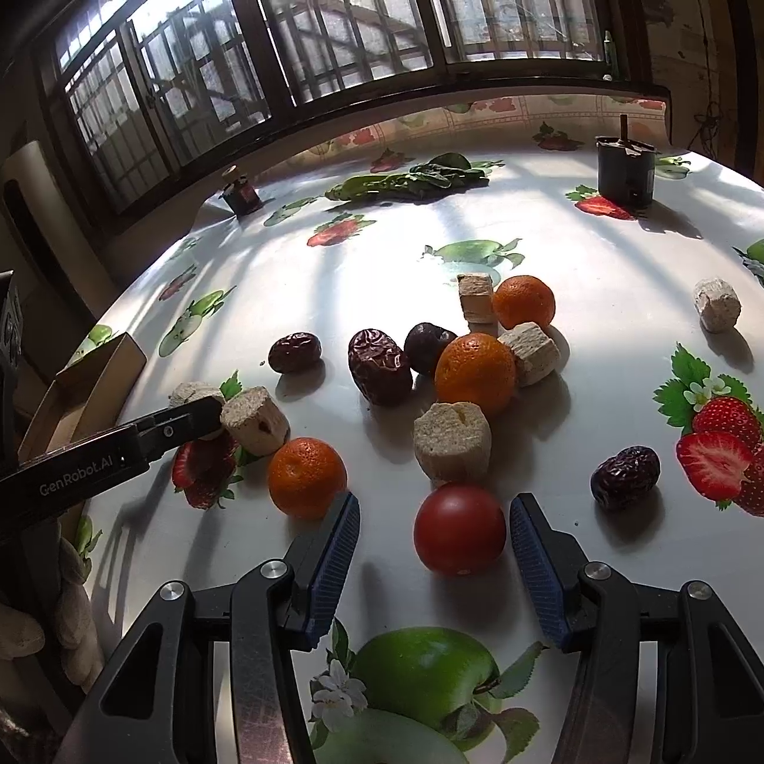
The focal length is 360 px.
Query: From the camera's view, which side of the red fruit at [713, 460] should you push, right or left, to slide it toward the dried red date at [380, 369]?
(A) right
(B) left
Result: (A) right
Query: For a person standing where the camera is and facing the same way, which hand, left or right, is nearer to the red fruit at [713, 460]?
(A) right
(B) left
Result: (A) right
